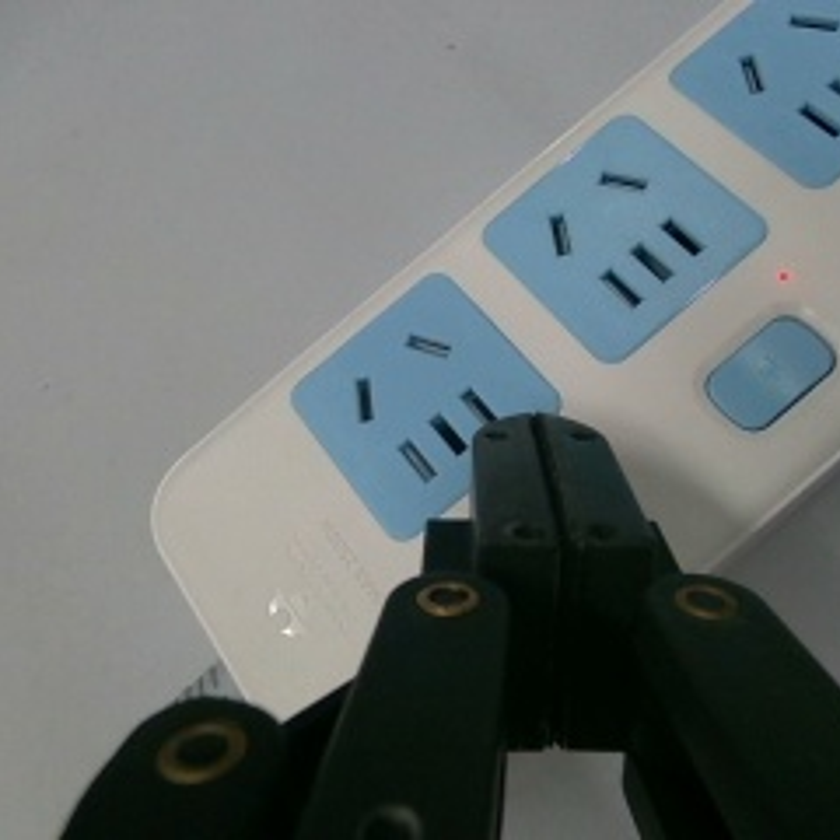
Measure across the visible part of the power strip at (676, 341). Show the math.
True span ≈ 6.9 cm
Endpoints: (527, 165), (802, 491)
Span in pixels = sqrt((802 - 527)^2 + (491 - 165)^2) = 426 px
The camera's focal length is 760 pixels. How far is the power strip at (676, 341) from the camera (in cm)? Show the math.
Depth = focal length * true span / span in pixels = 760 * 6.9 / 426 = 12.3 cm
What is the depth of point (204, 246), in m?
0.181
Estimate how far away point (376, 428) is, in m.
0.123
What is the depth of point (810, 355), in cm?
11.0
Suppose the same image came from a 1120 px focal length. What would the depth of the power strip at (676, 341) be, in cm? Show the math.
Depth = focal length * true span / span in pixels = 1120 * 6.9 / 426 = 18.1 cm
